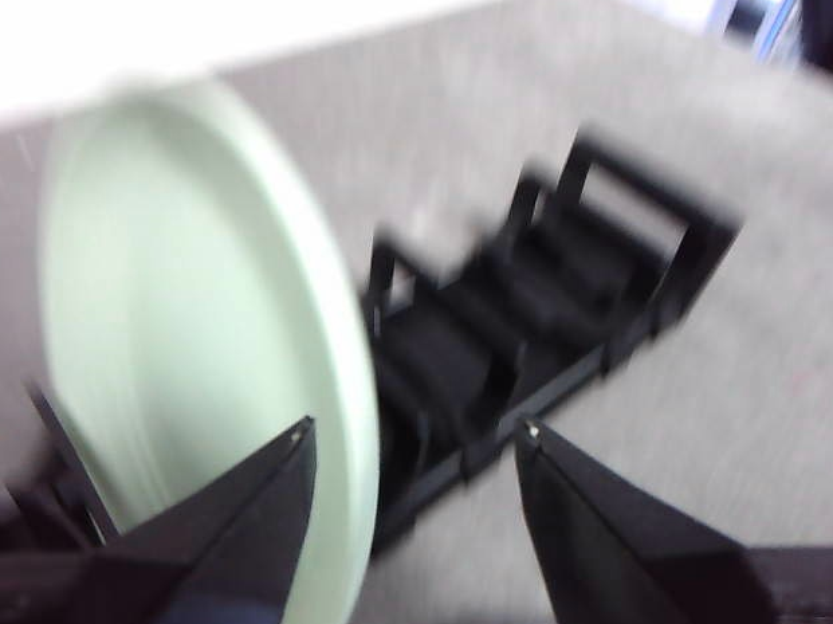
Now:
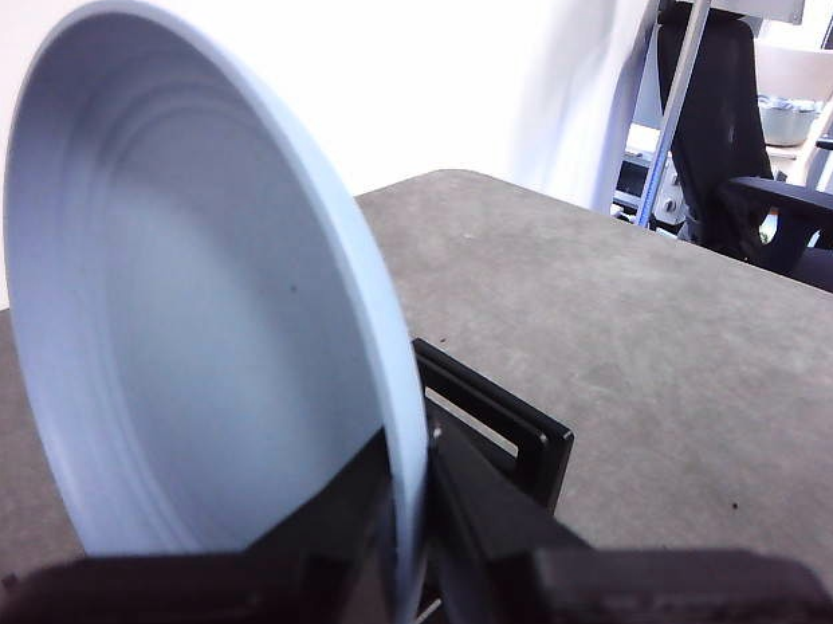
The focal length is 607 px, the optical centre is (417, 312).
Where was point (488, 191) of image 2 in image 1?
[614, 11]
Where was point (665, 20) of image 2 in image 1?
out of view
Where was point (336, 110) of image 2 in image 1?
out of view
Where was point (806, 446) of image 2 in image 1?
out of view
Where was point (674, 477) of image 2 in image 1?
[800, 291]
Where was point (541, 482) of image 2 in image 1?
[700, 270]
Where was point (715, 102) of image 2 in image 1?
out of view
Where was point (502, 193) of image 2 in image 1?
[629, 15]
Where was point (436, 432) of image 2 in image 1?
on the gripper
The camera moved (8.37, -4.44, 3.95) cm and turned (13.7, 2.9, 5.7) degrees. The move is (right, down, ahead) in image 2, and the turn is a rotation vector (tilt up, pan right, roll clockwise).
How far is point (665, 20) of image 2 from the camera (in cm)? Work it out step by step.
Same point in image 1: out of view, so can't triangulate
Depth ~ 115.2 cm
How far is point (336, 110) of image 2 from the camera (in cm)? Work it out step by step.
Same point in image 1: out of view, so can't triangulate
Depth ~ 70.3 cm
